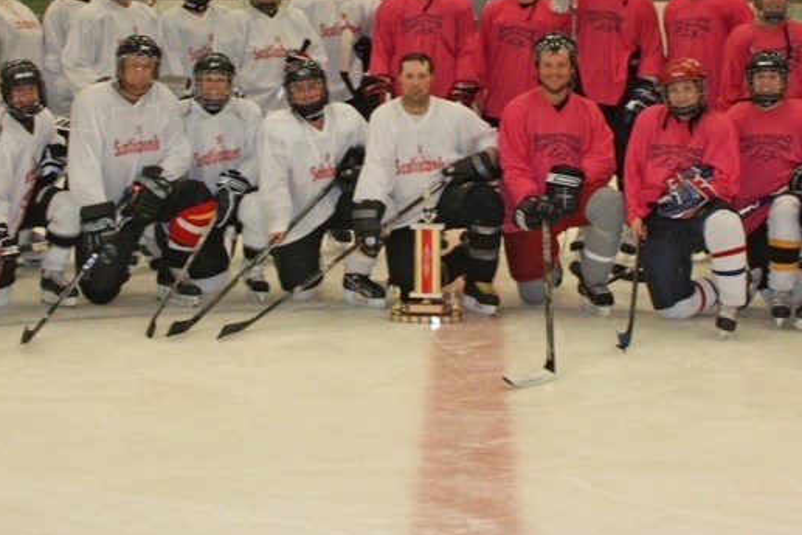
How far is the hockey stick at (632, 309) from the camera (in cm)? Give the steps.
Endpoints: (642, 242), (621, 350)
Real span ≈ 37.9 cm
Span in the image = sqrt((642 - 621)^2 + (350 - 242)^2) = 110 px
Focal length ≈ 1450 px
Distance from the camera = focal length * real span / span in the image = 1450 * 37.9 / 110 = 499.6 cm
